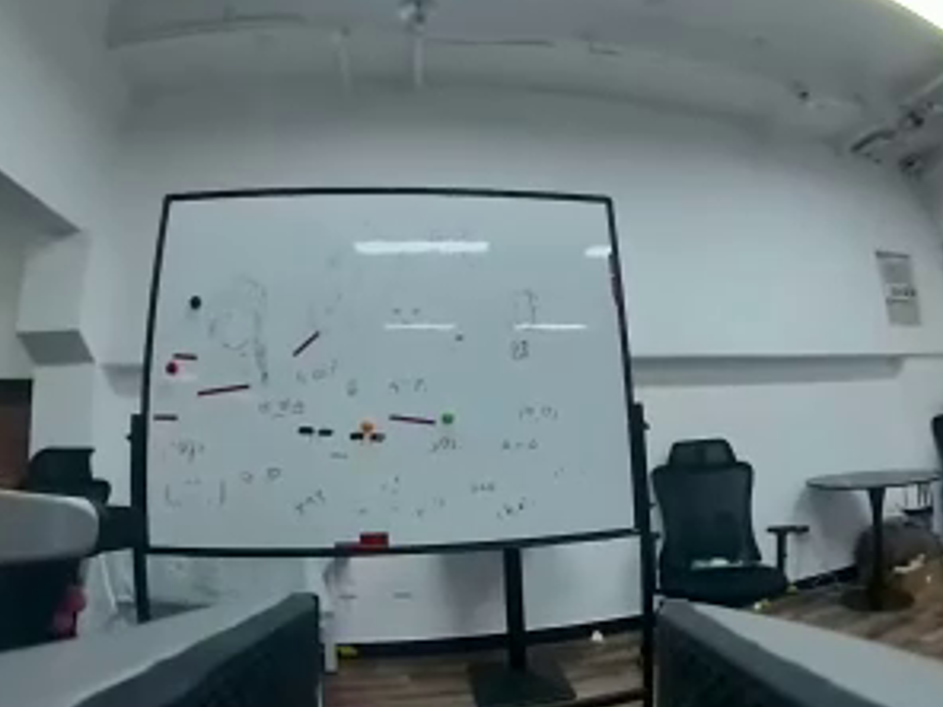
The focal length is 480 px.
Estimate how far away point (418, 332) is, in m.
1.18
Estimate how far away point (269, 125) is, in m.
2.48
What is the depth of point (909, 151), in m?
2.98
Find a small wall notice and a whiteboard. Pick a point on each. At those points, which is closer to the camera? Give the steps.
Small wall notice: pixel (906, 291), depth ≈ 297.8 cm
Whiteboard: pixel (390, 371), depth ≈ 115.8 cm
Compare the depths: 115.8 < 297.8
Closer: whiteboard
